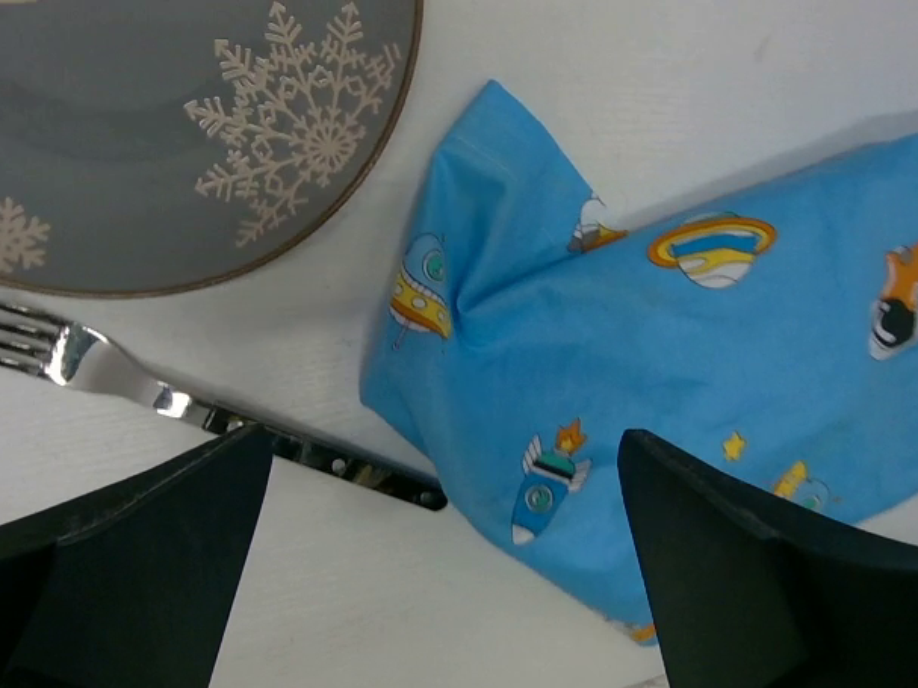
### Looking at this frame, how far are the fingertips from the fork? Roughly is fine.
16 centimetres

### How far is the round grey reindeer-print plate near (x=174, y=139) from where the fingertips are? Roughly is fine.
15 centimetres

